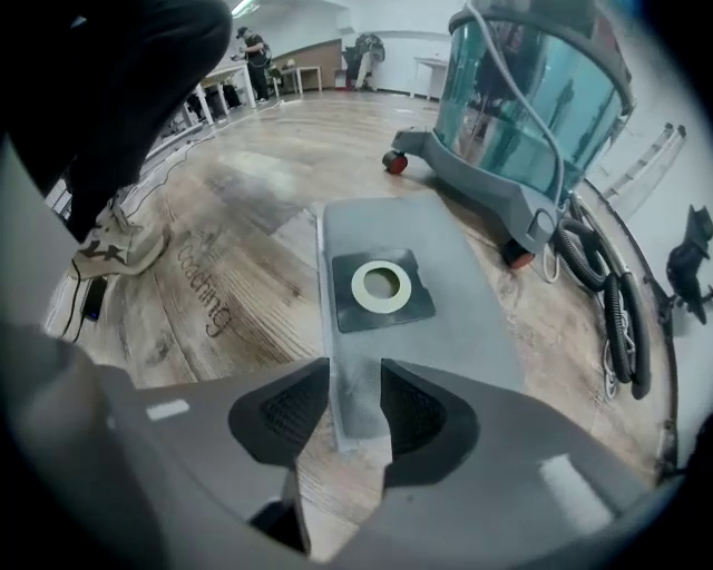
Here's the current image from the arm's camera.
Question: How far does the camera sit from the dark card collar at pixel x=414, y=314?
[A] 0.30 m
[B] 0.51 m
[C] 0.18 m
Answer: [C] 0.18 m

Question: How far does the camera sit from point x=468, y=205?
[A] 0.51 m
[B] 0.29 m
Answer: [B] 0.29 m

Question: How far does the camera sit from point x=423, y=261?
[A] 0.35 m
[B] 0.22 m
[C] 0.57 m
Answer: [B] 0.22 m

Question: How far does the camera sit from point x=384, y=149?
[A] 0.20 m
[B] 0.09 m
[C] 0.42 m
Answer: [C] 0.42 m

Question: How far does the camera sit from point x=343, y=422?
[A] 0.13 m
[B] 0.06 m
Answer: [A] 0.13 m

